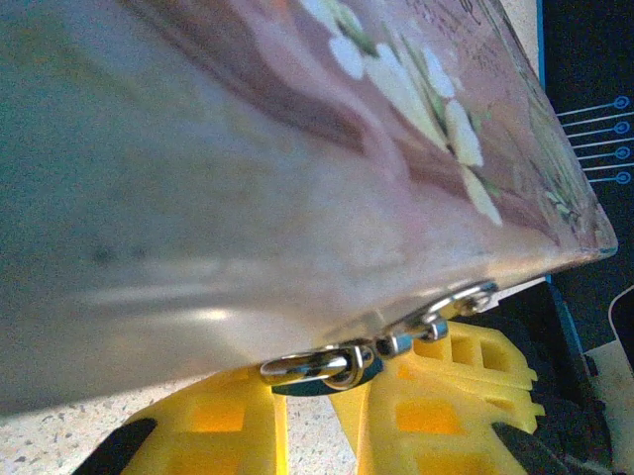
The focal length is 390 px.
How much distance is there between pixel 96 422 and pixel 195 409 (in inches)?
4.02

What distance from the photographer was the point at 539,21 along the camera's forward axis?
0.600 metres

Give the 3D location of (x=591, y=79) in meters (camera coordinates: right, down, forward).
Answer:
(0.427, -0.245, 0.592)

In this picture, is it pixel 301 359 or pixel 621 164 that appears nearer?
pixel 301 359

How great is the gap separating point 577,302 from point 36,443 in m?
0.707

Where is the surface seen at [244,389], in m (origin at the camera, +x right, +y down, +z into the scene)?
(-0.014, 0.029, 0.073)

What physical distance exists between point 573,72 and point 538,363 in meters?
0.658

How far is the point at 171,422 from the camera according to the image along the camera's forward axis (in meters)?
0.062

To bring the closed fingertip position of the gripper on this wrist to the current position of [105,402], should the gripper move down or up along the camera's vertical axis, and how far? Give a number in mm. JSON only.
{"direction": "down", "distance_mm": 28}

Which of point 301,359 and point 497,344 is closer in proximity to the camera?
point 301,359

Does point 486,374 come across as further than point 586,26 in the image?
No

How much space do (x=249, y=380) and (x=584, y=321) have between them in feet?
2.286

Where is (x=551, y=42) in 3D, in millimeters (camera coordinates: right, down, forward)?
(387, -322, 630)

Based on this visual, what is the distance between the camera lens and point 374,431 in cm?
6.0

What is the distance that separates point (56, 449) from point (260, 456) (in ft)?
0.380

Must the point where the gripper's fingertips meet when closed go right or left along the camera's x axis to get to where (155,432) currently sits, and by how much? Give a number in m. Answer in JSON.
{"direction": "left", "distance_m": 0.026}

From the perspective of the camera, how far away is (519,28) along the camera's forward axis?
512 millimetres

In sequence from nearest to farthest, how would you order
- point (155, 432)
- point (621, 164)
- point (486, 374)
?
point (155, 432), point (486, 374), point (621, 164)

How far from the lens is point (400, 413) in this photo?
69 mm

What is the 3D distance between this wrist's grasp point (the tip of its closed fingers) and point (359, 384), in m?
0.018

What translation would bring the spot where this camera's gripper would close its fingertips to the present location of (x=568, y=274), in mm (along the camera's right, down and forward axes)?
(407, 27, 528)

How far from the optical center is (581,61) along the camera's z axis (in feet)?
1.976

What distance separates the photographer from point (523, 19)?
524mm

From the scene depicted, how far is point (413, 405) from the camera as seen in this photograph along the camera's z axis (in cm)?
6.9

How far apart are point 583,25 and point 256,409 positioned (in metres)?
0.773

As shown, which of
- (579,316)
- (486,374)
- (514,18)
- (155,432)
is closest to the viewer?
(155,432)

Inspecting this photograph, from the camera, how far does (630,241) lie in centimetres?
56.4
